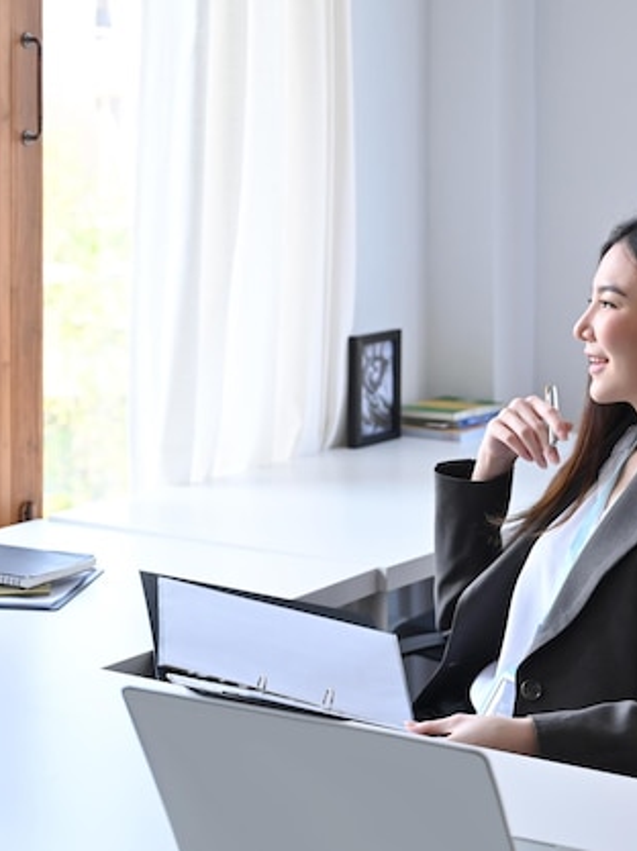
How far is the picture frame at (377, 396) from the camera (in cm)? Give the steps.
Opposite edges: (374, 332), (373, 444)
True span ≈ 23.7 cm
Span in the image = √((374 - 373)² + (444 - 332)²) = 112 px
Focal length ≈ 1750 px
Depth = focal length · true span / span in the image = 1750 · 23.7 / 112 = 370.3 cm
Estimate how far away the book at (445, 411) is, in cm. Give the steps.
Opposite edges: (402, 410), (499, 410)
True span ≈ 21.2 cm
Span in the image = 499 - 402 = 97 px
Depth = focal length · true span / span in the image = 1750 · 21.2 / 97 = 382.5 cm
